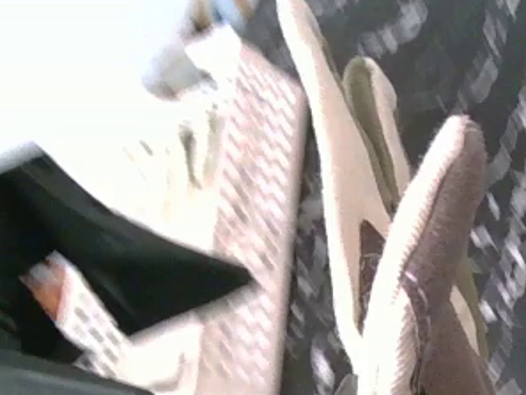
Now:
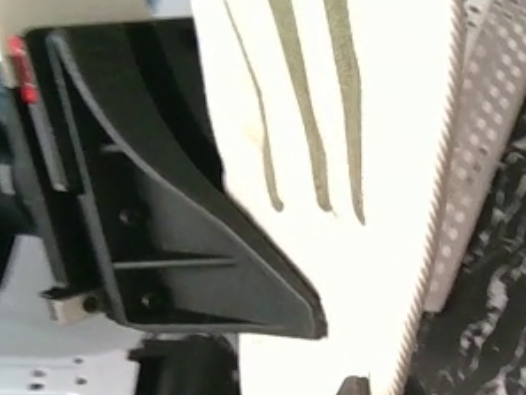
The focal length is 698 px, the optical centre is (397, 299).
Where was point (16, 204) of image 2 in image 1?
out of view
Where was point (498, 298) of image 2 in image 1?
[323, 370]
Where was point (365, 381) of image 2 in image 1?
moved
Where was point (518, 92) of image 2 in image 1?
[291, 159]
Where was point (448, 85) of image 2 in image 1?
moved
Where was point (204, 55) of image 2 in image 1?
out of view
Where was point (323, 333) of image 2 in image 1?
out of view
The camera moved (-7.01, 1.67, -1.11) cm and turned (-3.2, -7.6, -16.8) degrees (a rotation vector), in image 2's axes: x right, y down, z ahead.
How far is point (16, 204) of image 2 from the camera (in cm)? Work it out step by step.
Same point in image 1: out of view, so can't triangulate
Depth by eye: about 27.4 cm
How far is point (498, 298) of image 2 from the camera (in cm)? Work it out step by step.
Same point in image 1: (323, 370)
Lens distortion: small
Without the rotation = (323, 370) rotated by (3.2, 7.6, 16.8) degrees = (403, 320)
Shift in x = 403 - 498 = -95 px
Pixels from centre = 403 - 397 = 6 px
Depth = (focal length * move right - pixels from centre * move ahead) / shift = (698 * (-7.01) - 6 * (-1.11)) / (-95) = (-4892.98 - (-6.66)) / (-95) = -4886.32 / (-95) = 51.4 cm
